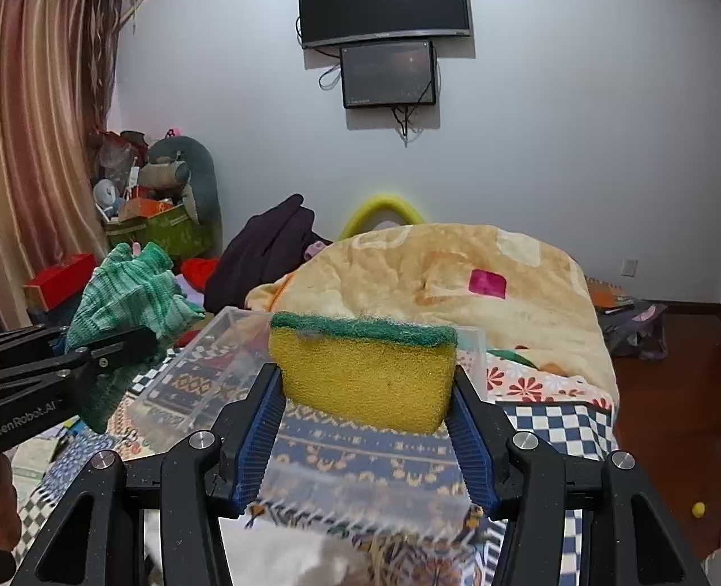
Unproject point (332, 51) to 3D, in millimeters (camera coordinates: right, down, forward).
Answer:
(-124, -1073, 1285)

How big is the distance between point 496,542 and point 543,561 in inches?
7.75

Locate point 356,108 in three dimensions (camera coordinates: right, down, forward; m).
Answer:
(-0.017, -0.813, 1.394)

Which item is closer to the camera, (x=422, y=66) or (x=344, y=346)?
(x=344, y=346)

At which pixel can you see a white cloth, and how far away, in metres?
[289, 570], 0.129 metres

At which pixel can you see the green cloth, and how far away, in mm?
[131, 303], 166 mm

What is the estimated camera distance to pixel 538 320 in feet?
2.018

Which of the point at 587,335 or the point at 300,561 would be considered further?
the point at 587,335

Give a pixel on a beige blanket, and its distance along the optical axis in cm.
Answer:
[481,275], 73.8 cm

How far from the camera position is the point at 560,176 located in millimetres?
1307

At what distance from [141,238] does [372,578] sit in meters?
1.683

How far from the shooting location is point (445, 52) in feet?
3.889

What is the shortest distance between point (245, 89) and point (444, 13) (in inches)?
39.20

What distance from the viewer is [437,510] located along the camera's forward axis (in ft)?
0.550

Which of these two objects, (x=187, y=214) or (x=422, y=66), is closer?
(x=422, y=66)

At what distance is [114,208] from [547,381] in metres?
1.954

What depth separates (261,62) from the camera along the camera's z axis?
136.3 cm

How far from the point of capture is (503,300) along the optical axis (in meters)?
0.661

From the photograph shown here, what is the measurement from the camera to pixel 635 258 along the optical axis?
4.458 ft

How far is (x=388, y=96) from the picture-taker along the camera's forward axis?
1.274m
